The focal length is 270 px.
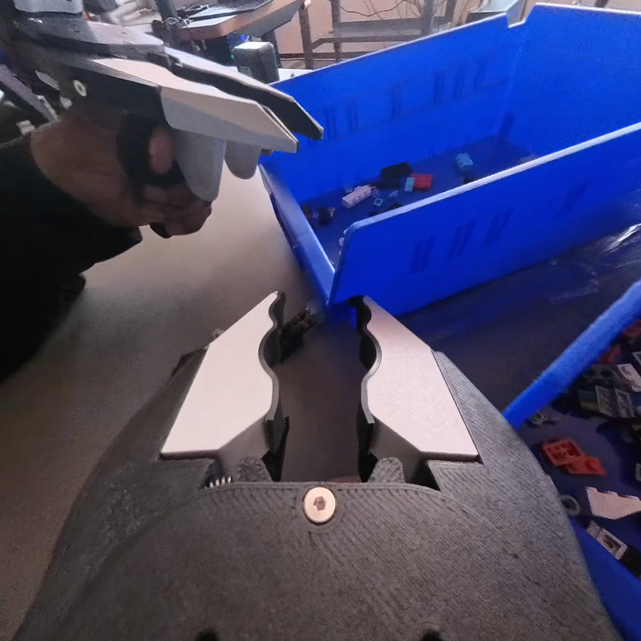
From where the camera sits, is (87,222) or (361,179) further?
(361,179)

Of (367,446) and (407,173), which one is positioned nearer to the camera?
(367,446)

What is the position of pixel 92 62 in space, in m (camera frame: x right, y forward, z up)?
(-0.108, 0.127, 0.122)

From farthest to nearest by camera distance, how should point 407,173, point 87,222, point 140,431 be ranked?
point 407,173 > point 87,222 > point 140,431

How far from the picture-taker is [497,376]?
170 mm

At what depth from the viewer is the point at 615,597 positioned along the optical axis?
80mm

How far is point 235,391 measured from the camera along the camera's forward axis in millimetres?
78

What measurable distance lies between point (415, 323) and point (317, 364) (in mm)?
78

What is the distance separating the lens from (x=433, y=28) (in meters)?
2.160

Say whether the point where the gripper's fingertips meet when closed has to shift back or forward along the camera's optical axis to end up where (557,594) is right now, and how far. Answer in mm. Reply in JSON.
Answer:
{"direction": "back", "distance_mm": 109}

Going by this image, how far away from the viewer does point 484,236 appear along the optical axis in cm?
14.9

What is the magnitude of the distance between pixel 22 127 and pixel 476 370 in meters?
3.503

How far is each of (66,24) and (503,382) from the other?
12.65 inches

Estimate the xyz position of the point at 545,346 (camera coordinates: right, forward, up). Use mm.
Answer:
(147, 176, -17)

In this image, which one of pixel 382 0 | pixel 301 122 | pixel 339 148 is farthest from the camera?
pixel 382 0

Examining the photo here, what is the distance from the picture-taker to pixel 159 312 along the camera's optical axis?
240 mm

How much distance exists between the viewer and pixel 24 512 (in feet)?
0.537

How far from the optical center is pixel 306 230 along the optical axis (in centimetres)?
19.0

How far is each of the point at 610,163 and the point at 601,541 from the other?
0.583 feet

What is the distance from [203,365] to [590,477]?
0.189 meters

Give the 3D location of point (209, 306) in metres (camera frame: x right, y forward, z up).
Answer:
(-0.097, 0.236, 0.012)

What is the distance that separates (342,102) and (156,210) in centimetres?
19.2

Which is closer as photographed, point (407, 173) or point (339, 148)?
point (339, 148)

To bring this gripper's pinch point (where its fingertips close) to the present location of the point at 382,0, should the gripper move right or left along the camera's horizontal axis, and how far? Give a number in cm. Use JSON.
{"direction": "right", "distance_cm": 54.9}

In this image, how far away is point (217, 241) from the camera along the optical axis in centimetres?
28.5

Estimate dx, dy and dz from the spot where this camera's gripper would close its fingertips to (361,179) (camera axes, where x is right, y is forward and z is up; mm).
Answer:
(48, 148, 143)

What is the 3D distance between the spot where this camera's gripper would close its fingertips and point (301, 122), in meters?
0.107
